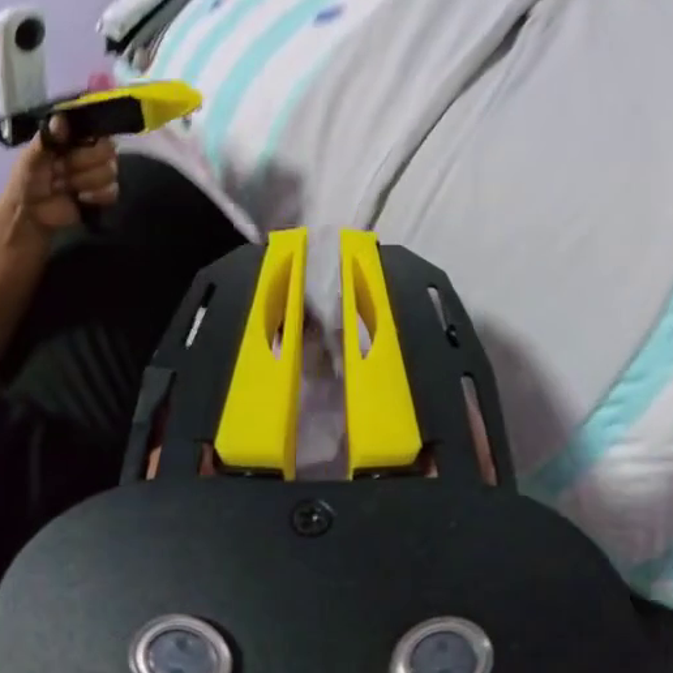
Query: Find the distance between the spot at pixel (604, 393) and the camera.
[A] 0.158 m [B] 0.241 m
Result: A
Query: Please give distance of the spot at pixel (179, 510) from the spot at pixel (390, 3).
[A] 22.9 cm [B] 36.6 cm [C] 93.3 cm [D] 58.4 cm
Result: B
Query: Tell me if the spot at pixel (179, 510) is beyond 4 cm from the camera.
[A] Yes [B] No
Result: A
